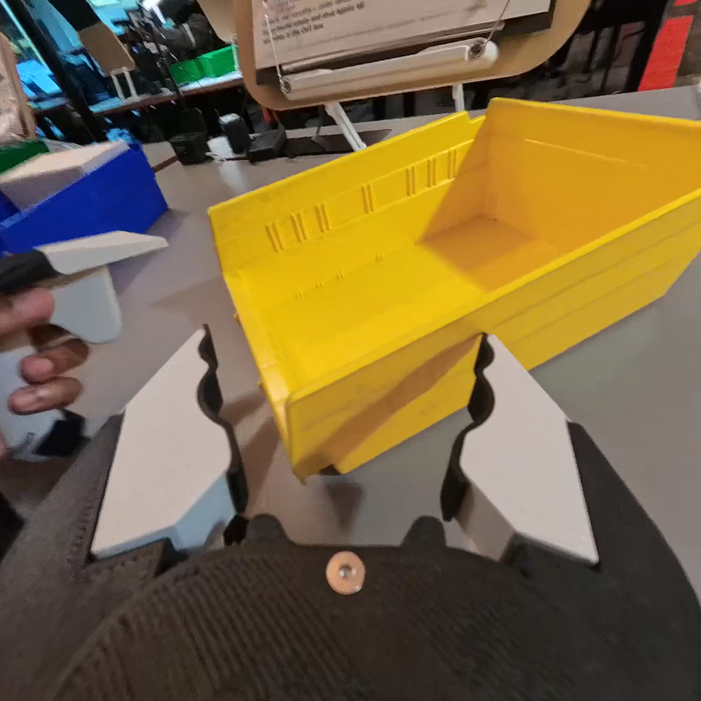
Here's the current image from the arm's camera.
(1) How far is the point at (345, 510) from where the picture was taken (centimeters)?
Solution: 18.2 centimeters
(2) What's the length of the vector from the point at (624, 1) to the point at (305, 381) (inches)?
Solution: 73.3 inches
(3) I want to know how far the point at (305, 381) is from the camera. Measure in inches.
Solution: 9.6 inches
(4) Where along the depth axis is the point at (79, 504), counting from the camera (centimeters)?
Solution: 6.2 centimeters
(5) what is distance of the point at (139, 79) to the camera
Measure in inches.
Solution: 85.6 inches
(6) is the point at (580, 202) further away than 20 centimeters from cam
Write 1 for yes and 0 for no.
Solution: 1
